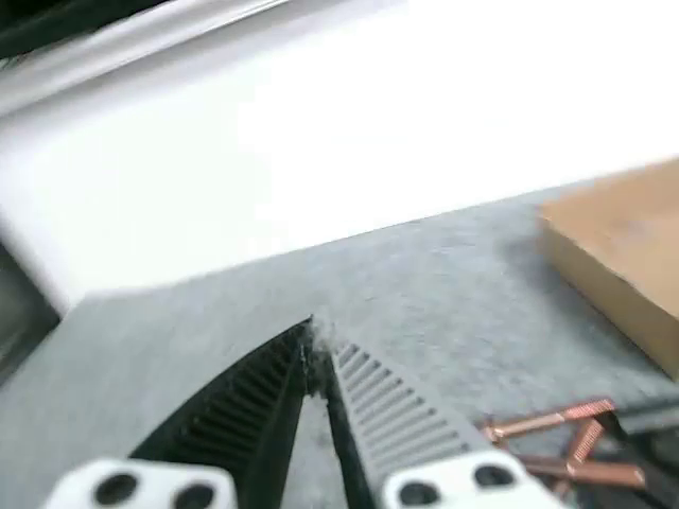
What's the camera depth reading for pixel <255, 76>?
Close to 46.3 cm.
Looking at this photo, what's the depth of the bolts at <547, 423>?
It's about 26.9 cm away.
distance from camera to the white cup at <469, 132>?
I don't see the white cup anywhere in the frame.
